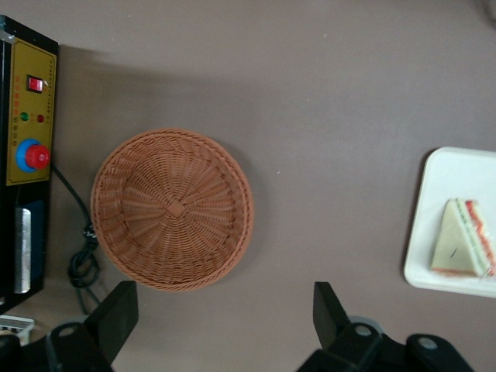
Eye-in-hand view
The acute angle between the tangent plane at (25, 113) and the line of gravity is 3 deg.
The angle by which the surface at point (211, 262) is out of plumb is 34 deg.
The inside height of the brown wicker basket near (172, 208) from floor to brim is 4cm.
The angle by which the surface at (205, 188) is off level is 1 deg.
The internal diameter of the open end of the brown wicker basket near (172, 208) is 27cm.
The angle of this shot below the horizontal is 82 deg.
